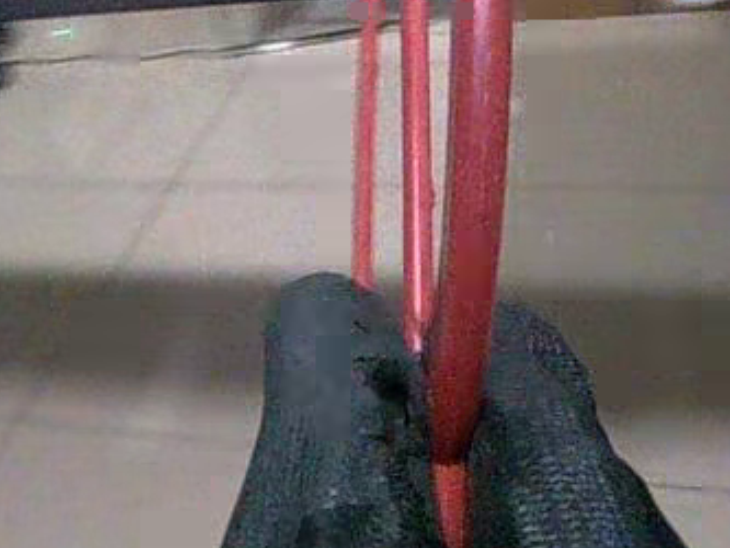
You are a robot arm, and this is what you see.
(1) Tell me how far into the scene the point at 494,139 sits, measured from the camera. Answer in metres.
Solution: Roughly 0.07 m.
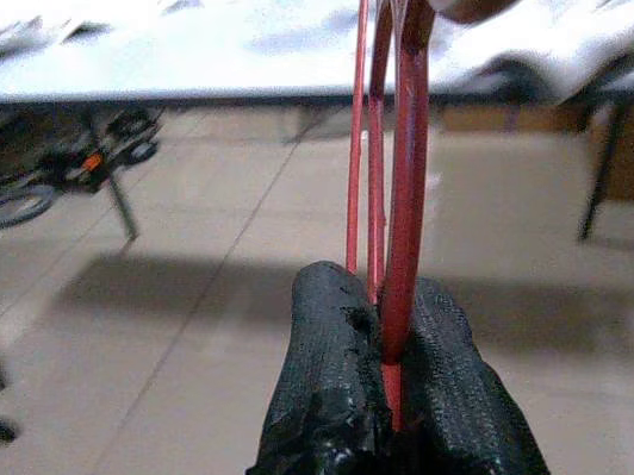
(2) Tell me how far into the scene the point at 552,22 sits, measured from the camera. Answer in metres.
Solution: Roughly 0.36 m.
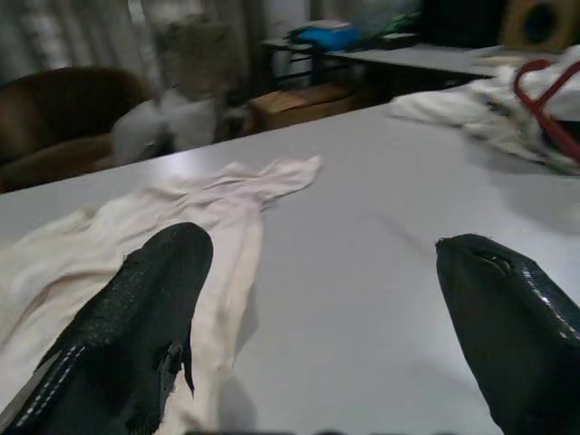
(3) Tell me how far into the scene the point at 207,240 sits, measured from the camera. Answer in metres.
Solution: Roughly 0.10 m.
